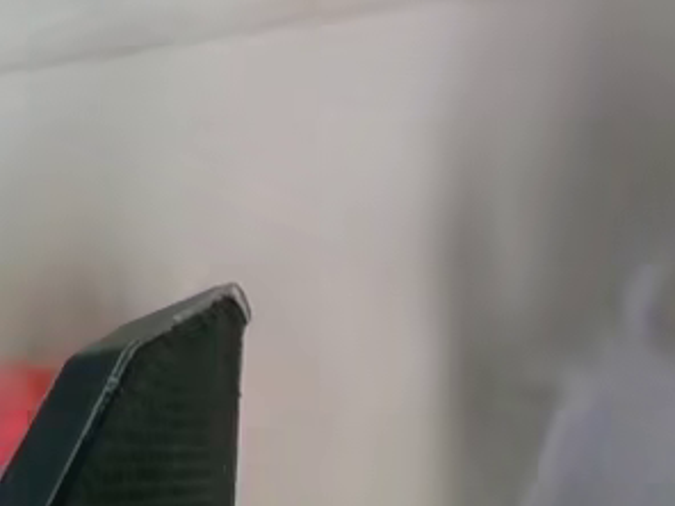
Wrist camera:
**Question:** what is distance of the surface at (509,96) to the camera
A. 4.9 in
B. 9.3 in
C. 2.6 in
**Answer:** B.

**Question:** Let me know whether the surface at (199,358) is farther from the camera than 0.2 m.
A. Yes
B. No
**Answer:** B.

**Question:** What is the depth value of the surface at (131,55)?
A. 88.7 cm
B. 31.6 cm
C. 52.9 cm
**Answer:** B.

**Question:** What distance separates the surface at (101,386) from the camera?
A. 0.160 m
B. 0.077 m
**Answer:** B.

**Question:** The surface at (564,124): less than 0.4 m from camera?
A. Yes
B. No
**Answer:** A.

